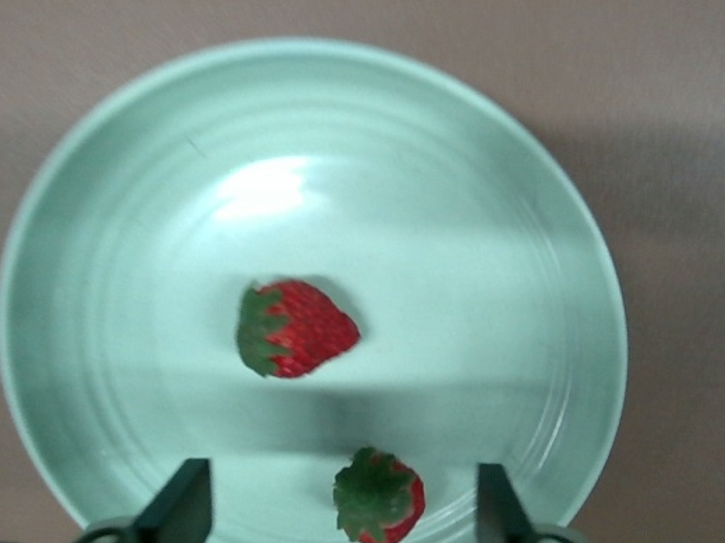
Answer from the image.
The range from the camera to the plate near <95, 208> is 6.9 inches.
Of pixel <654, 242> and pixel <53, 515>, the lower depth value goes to pixel <654, 242>.
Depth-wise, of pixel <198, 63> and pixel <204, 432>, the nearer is pixel <198, 63>.
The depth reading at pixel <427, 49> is 6.7 inches.
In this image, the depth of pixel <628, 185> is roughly 6.8 inches.
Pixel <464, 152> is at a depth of 6.4 inches.
